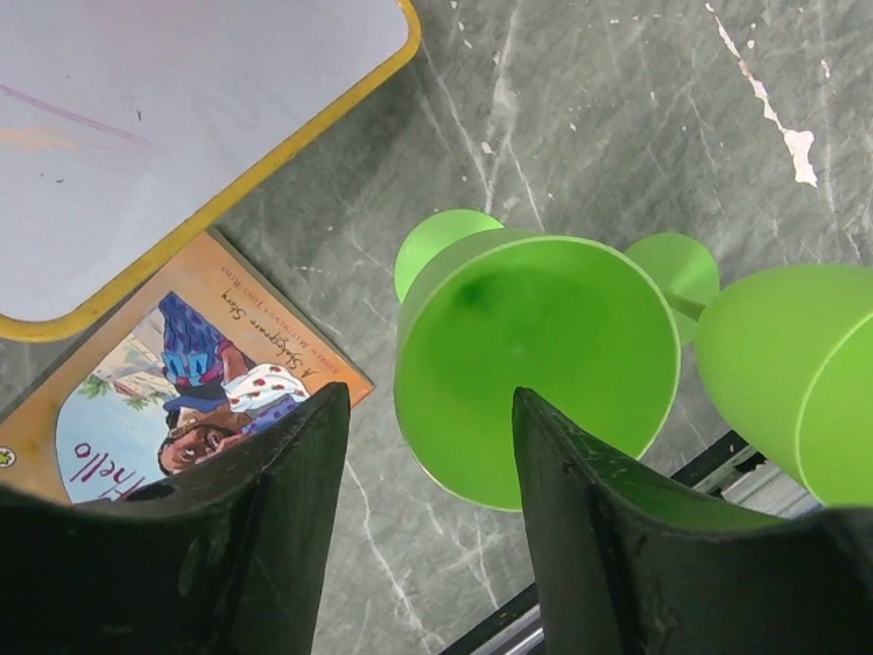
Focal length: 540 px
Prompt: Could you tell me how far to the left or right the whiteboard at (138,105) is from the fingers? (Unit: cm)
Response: For the whiteboard at (138,105): 10.4 cm to the left.

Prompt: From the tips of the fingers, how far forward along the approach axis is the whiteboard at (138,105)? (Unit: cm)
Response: Close to 9.3 cm.

